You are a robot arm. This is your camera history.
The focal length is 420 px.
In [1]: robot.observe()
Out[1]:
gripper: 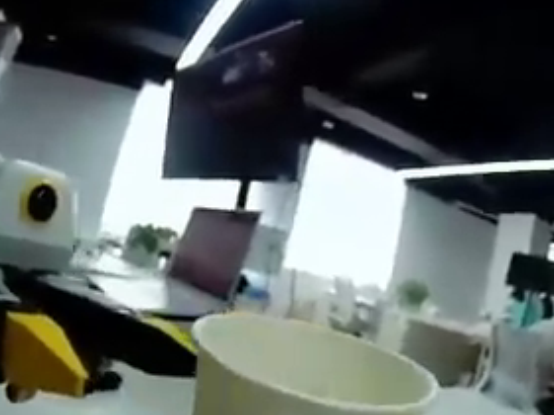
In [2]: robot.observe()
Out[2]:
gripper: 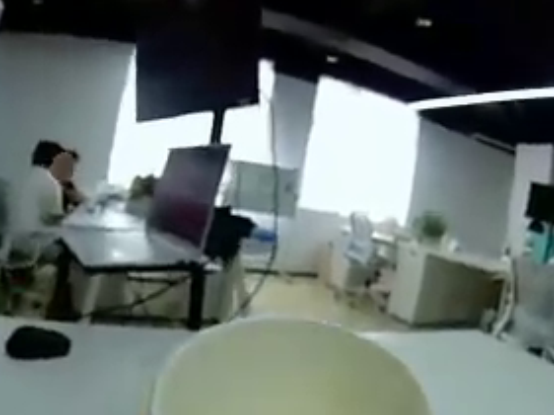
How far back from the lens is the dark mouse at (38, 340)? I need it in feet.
1.6 feet
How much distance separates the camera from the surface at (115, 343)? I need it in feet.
2.0 feet
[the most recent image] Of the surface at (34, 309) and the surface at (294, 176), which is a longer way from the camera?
the surface at (294, 176)
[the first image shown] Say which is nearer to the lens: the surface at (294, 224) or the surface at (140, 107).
the surface at (140, 107)
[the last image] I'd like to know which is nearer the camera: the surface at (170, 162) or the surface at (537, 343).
the surface at (170, 162)
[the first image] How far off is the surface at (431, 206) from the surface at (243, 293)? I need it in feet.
16.2 feet
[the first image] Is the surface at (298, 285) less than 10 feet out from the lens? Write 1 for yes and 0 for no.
0
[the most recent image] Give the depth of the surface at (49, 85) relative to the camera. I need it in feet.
13.8 feet
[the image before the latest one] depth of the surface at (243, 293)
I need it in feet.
7.9 feet
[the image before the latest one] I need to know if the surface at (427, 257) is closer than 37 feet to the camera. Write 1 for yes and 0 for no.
1
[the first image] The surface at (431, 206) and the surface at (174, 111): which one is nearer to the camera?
the surface at (174, 111)
